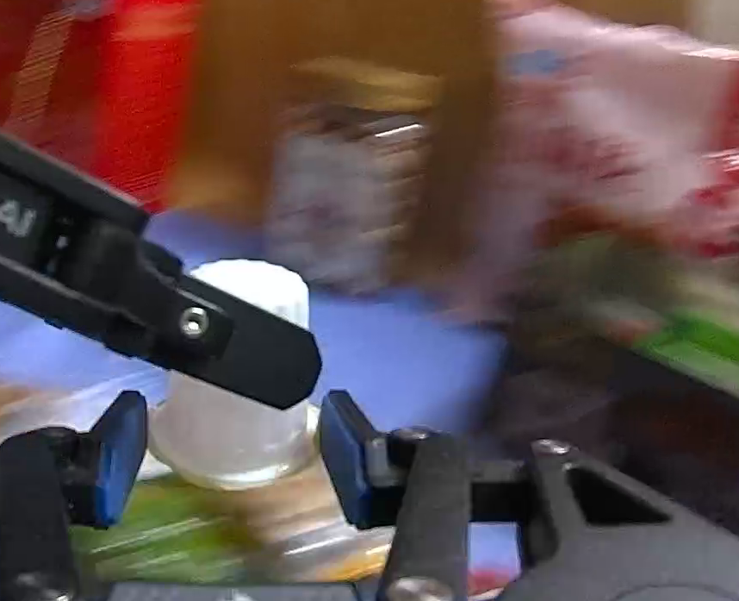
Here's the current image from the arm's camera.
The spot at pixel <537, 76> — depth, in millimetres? 402 millimetres
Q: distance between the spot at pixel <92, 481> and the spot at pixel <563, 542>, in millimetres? 65 millimetres
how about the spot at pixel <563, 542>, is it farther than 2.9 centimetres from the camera Yep
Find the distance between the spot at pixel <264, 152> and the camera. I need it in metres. 0.536 metres
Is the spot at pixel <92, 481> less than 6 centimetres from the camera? Nope
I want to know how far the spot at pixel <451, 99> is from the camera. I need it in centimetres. 47.1 centimetres
